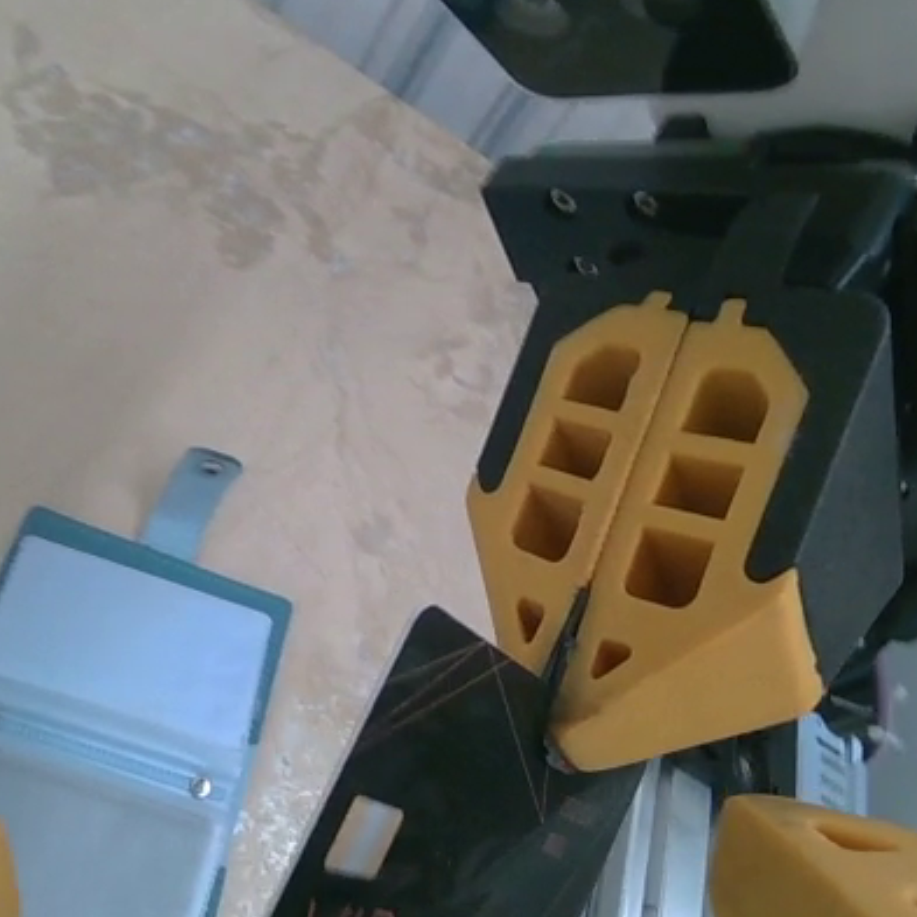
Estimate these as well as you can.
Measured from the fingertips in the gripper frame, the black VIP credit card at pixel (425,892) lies 9 mm to the right, 22 mm down and 13 mm forward.
